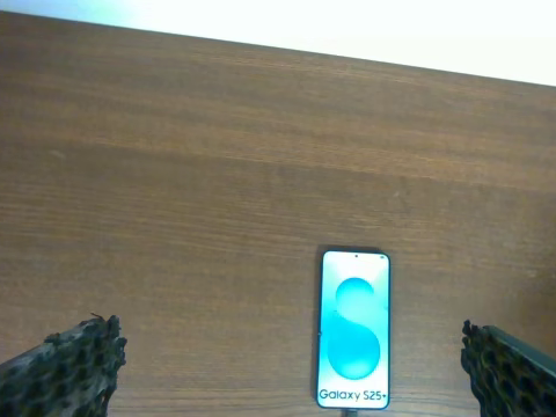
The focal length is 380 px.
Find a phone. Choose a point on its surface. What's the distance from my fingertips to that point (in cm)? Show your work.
Where the fingertips would meet: at (297, 342), depth ≈ 9.5 cm
Phone: at (355, 271), depth ≈ 40.4 cm
Forward = object depth - fingertip depth = 40.4 - 9.5 = 30.9 cm
Right of the fingertips ≈ 5.9 cm
Down from the fingertips ≈ 3.3 cm
Total distance = √(forward² + right² + down²) = √(30.9² + 5.9² + 3.3²) = 31.6 cm
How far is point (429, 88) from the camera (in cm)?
47.6
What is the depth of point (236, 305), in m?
0.392
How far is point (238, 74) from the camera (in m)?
0.449
